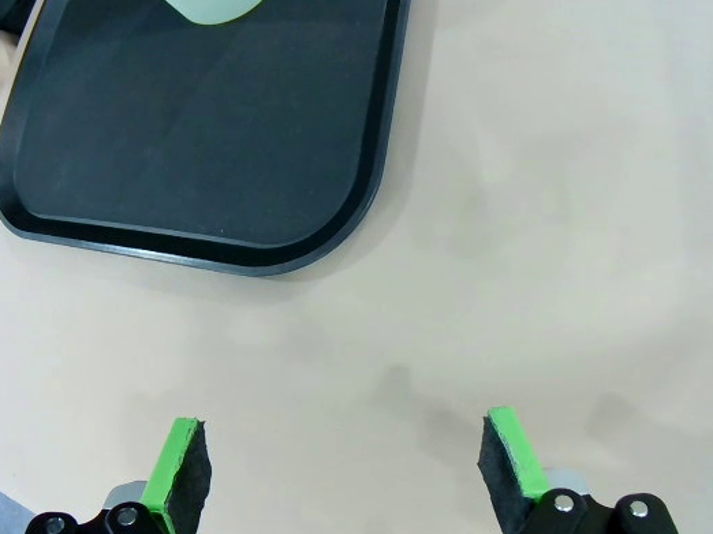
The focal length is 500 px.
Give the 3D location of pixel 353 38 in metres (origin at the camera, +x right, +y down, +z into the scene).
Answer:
(-0.001, -0.118, 0.238)

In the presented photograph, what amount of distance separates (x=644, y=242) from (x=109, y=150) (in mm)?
290

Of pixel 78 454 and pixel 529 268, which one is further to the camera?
pixel 78 454

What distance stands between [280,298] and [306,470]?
0.085m

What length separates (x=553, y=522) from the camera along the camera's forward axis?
0.269ft

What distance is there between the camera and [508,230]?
0.219 m

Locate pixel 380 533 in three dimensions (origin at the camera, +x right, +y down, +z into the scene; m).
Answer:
(0.012, 0.128, 0.215)

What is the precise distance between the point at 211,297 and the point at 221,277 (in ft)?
0.037

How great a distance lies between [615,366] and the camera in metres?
0.204

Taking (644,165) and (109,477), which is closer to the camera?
(644,165)

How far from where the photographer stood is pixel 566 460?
0.203 m

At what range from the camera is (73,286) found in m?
0.259

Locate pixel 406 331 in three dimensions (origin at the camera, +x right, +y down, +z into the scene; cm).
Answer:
(2.3, 2.9, 22.3)

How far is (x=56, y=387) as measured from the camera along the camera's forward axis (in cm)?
25.6

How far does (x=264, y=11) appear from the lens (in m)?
0.249

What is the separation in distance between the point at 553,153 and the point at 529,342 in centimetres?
8.9

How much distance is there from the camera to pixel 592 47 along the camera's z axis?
0.219m

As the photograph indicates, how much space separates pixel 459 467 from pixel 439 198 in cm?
12.5

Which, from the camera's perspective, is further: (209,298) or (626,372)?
(209,298)

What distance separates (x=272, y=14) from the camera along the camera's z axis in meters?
0.248

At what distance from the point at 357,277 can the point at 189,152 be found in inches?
4.44
